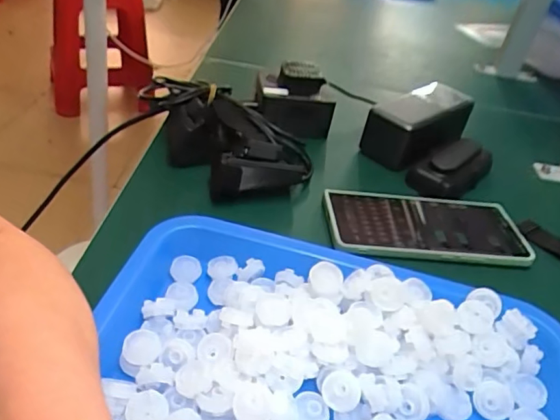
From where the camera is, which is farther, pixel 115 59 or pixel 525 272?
pixel 115 59

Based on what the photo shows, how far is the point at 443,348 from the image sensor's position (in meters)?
0.31

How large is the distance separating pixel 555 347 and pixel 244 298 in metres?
0.19

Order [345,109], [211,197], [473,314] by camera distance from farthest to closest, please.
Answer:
[345,109] → [211,197] → [473,314]

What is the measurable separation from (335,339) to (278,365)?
38mm

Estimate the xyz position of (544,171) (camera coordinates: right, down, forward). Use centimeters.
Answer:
(26.9, -4.0, 53.9)

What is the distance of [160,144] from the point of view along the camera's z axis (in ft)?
1.52

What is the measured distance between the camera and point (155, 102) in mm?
480

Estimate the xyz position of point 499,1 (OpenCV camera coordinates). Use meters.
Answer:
(0.404, -0.385, 0.968)

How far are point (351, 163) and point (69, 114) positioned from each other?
5.148 ft

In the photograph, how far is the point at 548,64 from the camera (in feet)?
2.36

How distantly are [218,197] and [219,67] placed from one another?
0.26 m

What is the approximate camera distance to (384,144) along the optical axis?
0.50 meters

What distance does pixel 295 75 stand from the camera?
0.50 meters

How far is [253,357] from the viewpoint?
276 mm

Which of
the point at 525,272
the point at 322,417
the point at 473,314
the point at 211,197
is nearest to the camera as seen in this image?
the point at 322,417

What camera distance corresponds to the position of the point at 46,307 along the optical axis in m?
0.23

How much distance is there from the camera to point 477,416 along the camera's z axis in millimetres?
298

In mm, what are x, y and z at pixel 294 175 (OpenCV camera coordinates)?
(12, -30, 440)

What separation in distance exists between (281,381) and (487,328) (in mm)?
134

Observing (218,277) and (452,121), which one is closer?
(218,277)

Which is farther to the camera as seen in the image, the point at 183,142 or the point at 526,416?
the point at 183,142

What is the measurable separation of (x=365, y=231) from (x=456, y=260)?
0.240 feet
